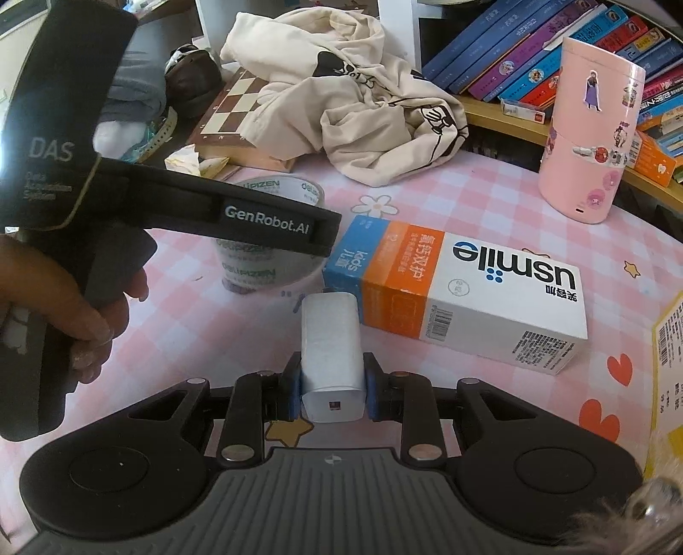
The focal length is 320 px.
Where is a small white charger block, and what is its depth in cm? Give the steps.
Pixel: (331, 354)
Edges: (300, 359), (363, 356)
Size in the image = √((363 - 300)² + (359 - 356)²) = 63 px
Actual size ≈ 2.4 cm
Depth = focal length × actual size / size in the image = 320 × 2.4 / 63 = 12.2 cm
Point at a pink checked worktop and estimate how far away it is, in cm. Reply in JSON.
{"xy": [491, 201], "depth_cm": 25.6}
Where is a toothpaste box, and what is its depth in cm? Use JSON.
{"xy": [461, 295], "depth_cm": 14.7}
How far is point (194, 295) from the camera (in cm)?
22.3
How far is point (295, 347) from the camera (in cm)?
18.6
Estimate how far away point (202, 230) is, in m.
0.109
